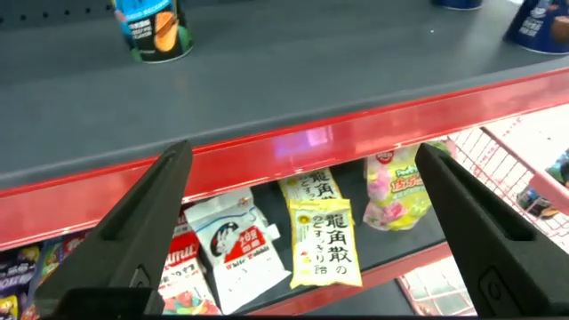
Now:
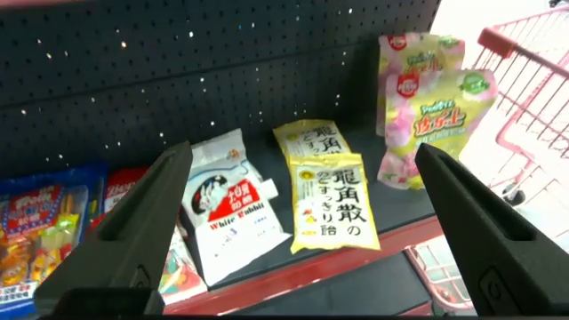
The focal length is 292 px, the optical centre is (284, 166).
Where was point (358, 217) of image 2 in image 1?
[345, 258]
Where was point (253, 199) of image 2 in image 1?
[260, 243]
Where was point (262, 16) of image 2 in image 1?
hidden
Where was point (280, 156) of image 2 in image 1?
[282, 199]
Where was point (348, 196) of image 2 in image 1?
[337, 238]
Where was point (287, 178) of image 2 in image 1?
[287, 220]
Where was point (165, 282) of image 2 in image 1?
[191, 311]
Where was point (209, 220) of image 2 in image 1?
[225, 261]
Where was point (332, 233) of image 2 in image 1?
[323, 272]
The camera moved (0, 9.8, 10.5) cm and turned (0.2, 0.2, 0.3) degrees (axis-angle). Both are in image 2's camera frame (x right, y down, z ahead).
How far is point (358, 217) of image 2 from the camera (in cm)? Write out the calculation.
In image 1: (345, 258)
Lens distortion: small
With the camera's turn undone = (345, 258) rotated by (-0.2, -0.2, -0.3) degrees = (344, 259)
Shift in y = 259 - 217 = 42 px
Pixels from centre = 259 - 166 = 93 px
Depth = (focal length * move down - pixels from centre * move ahead) / shift = (292 * 9.8 - 93 * 10.5) / 42 = (2861.6 - 976.5) / 42 = 1885.1 / 42 = 44.9 cm
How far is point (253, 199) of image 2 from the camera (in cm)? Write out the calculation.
In image 1: (260, 243)
Lens distortion: small
With the camera's turn undone = (260, 243) rotated by (-0.2, -0.2, -0.3) degrees = (259, 244)
Shift in y = 244 - 199 = 45 px
Pixels from centre = 244 - 166 = 78 px
Depth = (focal length * move down - pixels from centre * move ahead) / shift = (292 * 9.8 - 78 * 10.5) / 45 = (2861.6 - 819) / 45 = 2042.6 / 45 = 45.4 cm
